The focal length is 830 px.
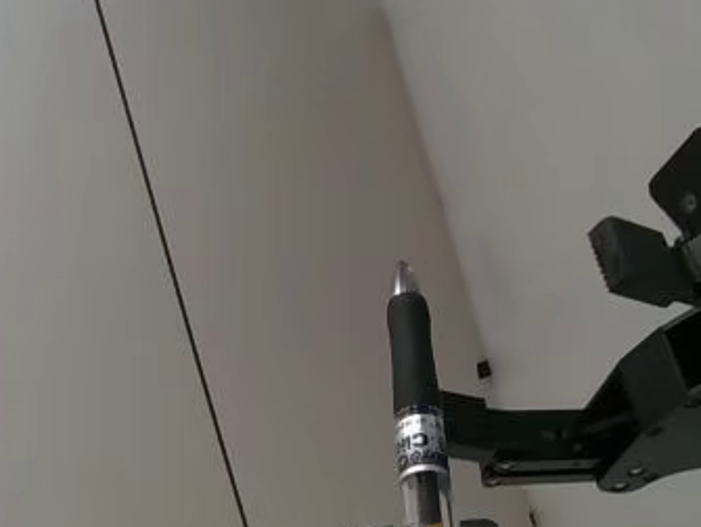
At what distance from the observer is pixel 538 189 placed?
0.873 meters

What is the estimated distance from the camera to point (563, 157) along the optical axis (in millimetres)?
857

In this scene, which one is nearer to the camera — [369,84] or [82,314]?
[82,314]

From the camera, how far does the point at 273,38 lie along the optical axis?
30.44 inches

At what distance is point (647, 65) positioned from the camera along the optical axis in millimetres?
806

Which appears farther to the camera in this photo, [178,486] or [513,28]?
[513,28]

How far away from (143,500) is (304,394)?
17.6cm

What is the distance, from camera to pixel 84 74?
60.3 centimetres

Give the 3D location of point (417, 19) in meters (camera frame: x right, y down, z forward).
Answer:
(0.076, -0.273, 0.923)

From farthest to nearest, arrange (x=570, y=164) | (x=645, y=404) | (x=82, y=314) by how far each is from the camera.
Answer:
(x=570, y=164) → (x=82, y=314) → (x=645, y=404)

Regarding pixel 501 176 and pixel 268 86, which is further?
pixel 501 176

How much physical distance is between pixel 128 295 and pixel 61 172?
9.5 centimetres

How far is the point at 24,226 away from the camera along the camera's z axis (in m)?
0.536

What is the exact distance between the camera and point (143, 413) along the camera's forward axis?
1.861ft

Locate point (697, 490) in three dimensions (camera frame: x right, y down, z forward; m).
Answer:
(0.363, 0.237, 0.837)

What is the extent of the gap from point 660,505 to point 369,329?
1.237 ft

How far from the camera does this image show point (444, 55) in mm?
912

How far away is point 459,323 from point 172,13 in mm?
433

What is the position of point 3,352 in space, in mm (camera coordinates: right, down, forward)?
(-208, 53, 504)

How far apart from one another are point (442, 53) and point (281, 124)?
9.96 inches

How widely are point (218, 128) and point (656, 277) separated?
1.766ft

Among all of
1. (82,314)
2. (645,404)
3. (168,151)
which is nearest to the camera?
(645,404)

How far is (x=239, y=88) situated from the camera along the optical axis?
28.47 inches
